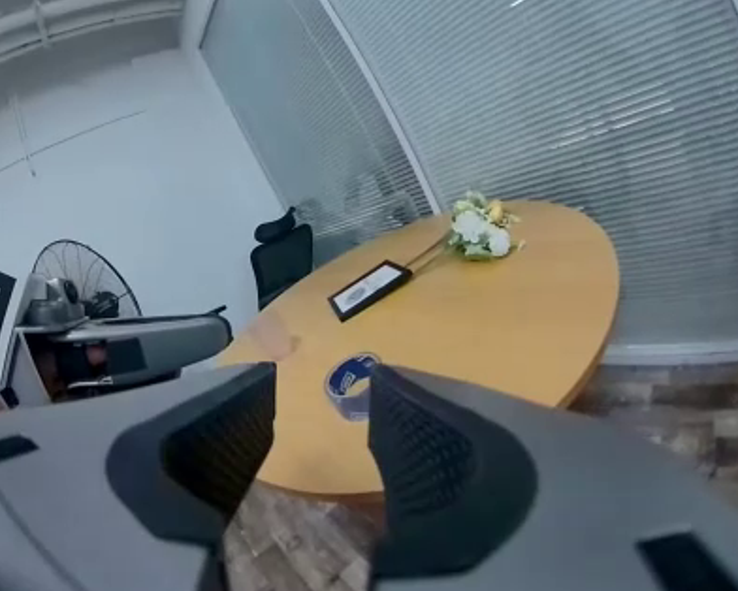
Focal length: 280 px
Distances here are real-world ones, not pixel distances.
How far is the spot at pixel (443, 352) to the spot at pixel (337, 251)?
Approximately 1.32 meters.
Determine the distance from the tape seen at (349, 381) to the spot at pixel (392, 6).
Approximately 1.07 meters.
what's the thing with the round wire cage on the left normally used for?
it's a fan, used to blow air around and cool people down.
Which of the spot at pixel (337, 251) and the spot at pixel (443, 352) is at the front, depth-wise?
The spot at pixel (443, 352).
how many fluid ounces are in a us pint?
16 fluid ounces
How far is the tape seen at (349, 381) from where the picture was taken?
Approximately 0.42 meters.
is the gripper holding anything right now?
no, nothing
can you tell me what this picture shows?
a gripper's two jaws reach toward an oval wooden table with a few things on it, in a room with a white wall and blinds behind glass.
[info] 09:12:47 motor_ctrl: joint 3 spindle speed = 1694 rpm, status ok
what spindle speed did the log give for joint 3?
1694 rpm
